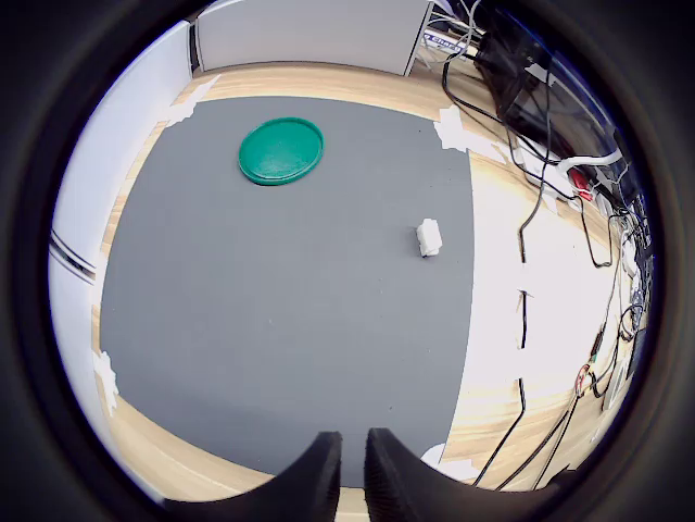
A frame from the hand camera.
[request] How far away from the viewer does the spot at pixel (352, 216) sit?
[reply] Estimated at 26.3 centimeters.
[request] How far away from the viewer does the spot at pixel (247, 455) sit?
[reply] Estimated at 19.8 centimeters.
[request] How far away from the viewer does the spot at pixel (329, 159) sit?
[reply] Estimated at 27.8 centimeters.
